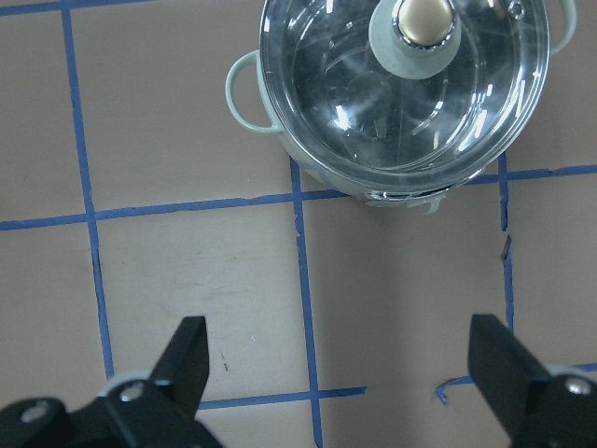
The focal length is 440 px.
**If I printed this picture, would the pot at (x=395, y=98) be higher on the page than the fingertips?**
Yes.

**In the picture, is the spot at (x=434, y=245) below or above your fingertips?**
Above.

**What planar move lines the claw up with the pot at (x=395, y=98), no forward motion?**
7.3 centimeters to the right, then 10.4 centimeters up.

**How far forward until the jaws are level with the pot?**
32.2 centimeters.

